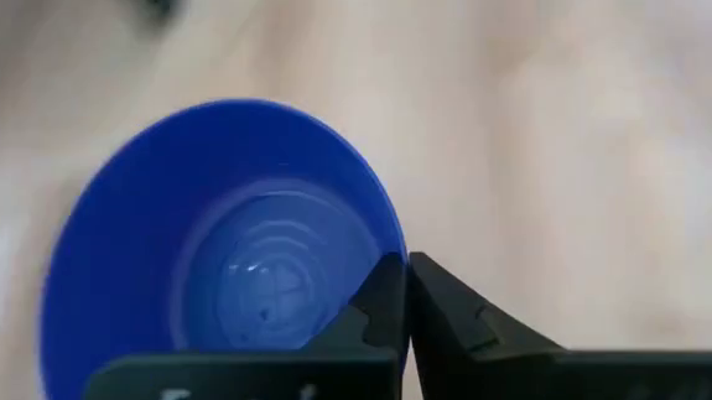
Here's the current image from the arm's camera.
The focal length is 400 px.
Of point 422,352 and point 530,202, which has the smaller depth? Answer: point 422,352
By how much does the camera's distance to point 620,186 exceed its distance to point 462,290? Answer: roughly 11.9cm
what depth is point 287,78 at Answer: roughly 20.6cm
How far is point 451,259 away from point 620,186? Answer: roughly 10.0cm
Now find how far point 422,352 is from point 528,6. Answer: roughly 23.0cm
how much farther is point 528,6 compared to point 451,259 Answer: roughly 5.6cm
